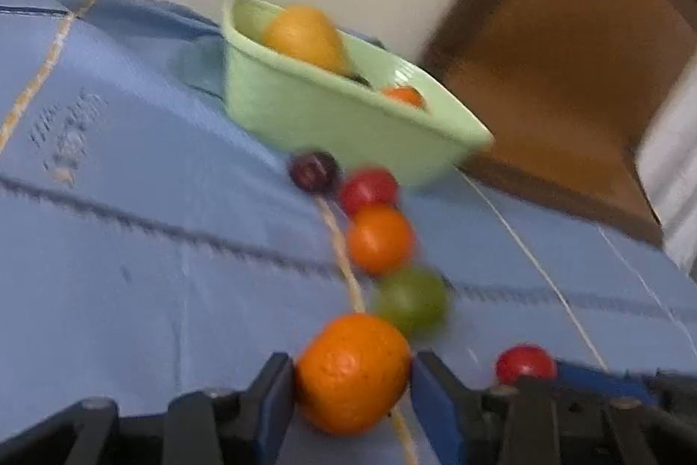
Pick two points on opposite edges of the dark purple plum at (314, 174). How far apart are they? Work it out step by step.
Real size ≈ 2.6 cm
Endpoints: (288, 174), (340, 174)
Apparent size = 340 − 288 = 52 px
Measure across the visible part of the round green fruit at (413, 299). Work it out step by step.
Real size ≈ 3.0 cm
Endpoints: (385, 276), (444, 324)
Apparent size = √((444 − 385)² + (324 − 276)²) = 76 px
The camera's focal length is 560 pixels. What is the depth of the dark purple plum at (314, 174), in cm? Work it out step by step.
Depth = focal length × real size ÷ apparent size = 560 × 2.6 ÷ 52 = 28.0 cm
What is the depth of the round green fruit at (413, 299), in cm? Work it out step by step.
Depth = focal length × real size ÷ apparent size = 560 × 3.0 ÷ 76 = 22.1 cm
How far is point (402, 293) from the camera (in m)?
0.214
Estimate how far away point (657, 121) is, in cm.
69.6
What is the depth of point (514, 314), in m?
0.288
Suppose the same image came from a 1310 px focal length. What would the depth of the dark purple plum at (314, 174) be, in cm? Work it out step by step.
Depth = focal length × real size ÷ apparent size = 1310 × 2.6 ÷ 52 = 65.5 cm
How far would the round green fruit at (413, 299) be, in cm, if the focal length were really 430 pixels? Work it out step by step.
Depth = focal length × real size ÷ apparent size = 430 × 3.0 ÷ 76 = 17.0 cm
